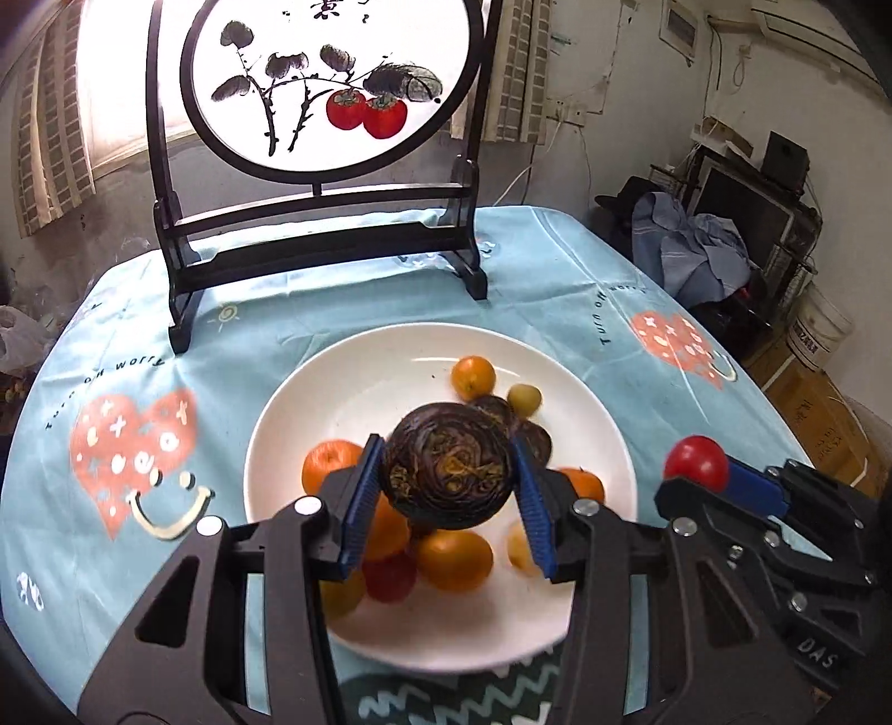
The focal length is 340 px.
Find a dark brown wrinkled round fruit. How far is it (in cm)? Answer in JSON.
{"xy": [447, 469], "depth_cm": 9.9}
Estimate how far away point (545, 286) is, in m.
0.41
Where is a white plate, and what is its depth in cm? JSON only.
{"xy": [357, 388], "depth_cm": 26.1}
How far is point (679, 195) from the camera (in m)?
1.07
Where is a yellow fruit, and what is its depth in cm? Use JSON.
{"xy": [453, 560], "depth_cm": 15.1}
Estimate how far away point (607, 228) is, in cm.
116.4
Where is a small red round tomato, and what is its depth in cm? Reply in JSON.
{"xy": [698, 459], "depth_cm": 9.3}
